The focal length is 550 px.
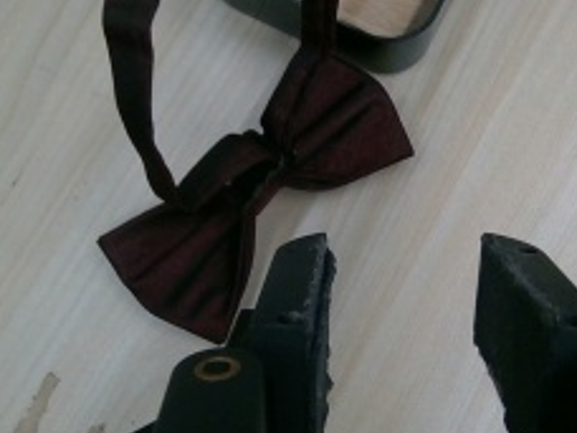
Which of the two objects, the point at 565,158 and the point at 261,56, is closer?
the point at 565,158

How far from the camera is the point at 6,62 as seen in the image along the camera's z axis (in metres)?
0.245

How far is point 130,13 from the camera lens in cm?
14.2

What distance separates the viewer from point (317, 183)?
210 mm

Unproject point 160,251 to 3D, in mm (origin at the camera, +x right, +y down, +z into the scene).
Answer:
(-46, 13, 209)

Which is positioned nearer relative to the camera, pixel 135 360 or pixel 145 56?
pixel 145 56

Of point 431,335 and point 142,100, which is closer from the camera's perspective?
point 142,100

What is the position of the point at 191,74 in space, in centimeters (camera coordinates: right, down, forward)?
(-3.9, -5.7, 23.4)

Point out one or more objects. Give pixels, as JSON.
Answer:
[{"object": "dark maroon bow tie", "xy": [256, 201]}]

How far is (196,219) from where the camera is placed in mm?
208

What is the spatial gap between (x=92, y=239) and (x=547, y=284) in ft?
0.617

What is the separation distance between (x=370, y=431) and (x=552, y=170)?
12.4 cm

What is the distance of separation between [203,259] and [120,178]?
0.170 ft

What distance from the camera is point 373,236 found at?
0.697 ft

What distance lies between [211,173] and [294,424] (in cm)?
11.2

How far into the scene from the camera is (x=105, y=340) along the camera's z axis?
0.219m

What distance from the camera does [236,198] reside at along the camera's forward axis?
20.0 centimetres

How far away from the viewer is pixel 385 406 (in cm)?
20.0
